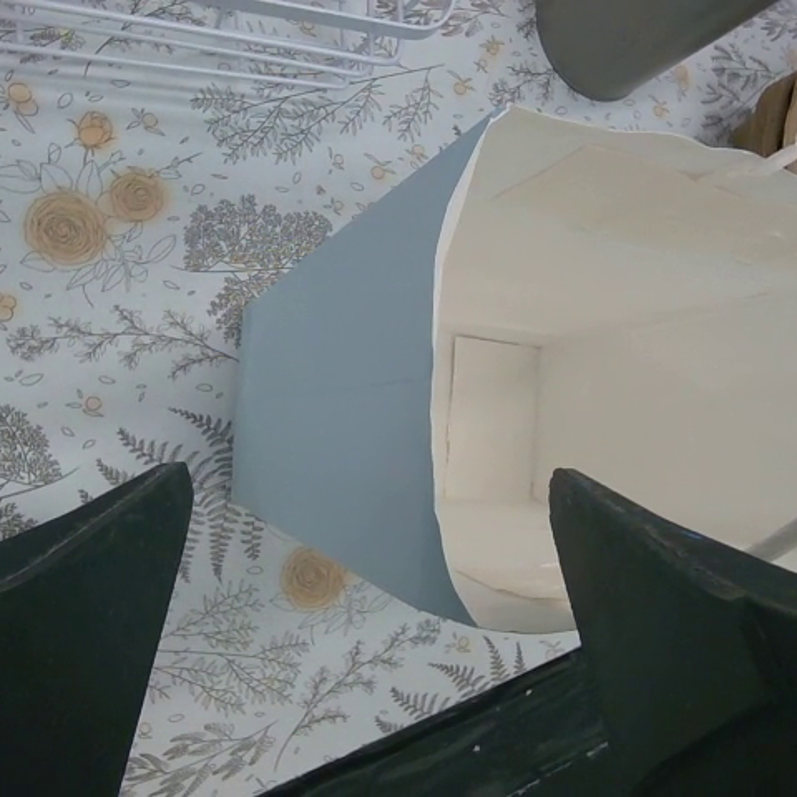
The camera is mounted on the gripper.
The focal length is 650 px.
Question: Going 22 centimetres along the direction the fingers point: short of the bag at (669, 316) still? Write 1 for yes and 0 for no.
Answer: 0

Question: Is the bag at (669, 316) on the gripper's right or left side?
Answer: right

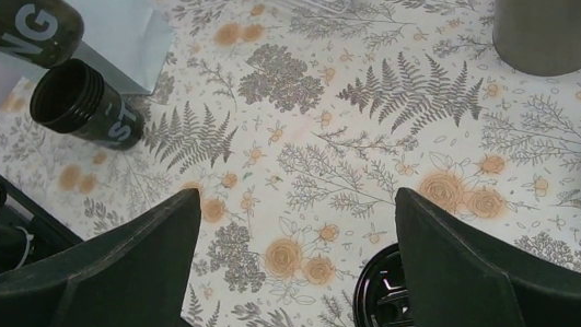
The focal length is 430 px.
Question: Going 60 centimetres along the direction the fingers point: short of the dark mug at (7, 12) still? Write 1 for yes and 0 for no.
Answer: 0

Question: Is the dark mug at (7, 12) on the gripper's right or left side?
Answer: left

